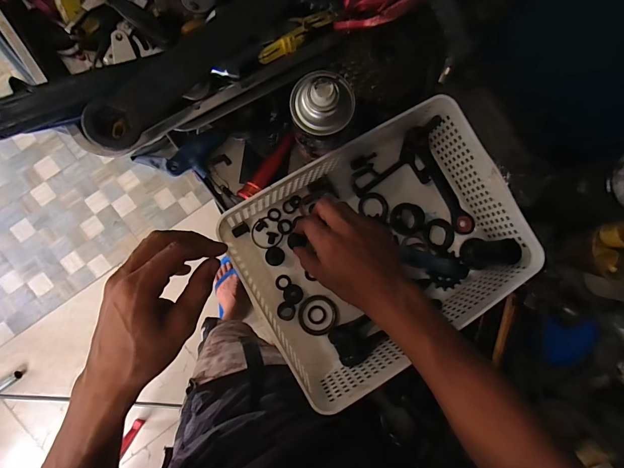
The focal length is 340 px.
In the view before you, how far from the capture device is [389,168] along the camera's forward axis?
47.5cm

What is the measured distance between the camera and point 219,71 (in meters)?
0.367

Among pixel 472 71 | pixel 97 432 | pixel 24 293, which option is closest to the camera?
pixel 97 432

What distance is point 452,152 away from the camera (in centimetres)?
45.1

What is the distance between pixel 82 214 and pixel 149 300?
4.014 feet

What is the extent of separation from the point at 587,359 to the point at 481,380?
0.339 metres

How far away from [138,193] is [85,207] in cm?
18.6

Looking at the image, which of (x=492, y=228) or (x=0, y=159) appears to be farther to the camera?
(x=0, y=159)

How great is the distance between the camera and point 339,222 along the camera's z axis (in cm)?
36.3

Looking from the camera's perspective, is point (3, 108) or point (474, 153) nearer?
point (3, 108)

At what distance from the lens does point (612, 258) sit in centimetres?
45.9

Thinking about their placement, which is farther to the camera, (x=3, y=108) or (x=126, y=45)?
(x=126, y=45)

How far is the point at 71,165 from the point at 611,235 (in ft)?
5.045

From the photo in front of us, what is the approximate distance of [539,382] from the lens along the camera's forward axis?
0.484m

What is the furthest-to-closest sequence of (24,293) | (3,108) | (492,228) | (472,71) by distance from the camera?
(24,293) → (472,71) → (492,228) → (3,108)

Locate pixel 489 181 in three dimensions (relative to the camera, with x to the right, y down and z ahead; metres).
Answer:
(0.221, -0.065, 0.420)

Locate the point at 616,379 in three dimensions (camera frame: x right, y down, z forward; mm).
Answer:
(469, 223, 520)

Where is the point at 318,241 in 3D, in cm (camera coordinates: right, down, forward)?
(0.7, 0.8, 35.5)

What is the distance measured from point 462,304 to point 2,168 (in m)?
1.588

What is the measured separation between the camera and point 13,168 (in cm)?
124.4

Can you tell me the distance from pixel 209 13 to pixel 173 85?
108 millimetres

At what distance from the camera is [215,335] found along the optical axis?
0.643 metres

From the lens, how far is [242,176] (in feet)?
1.522
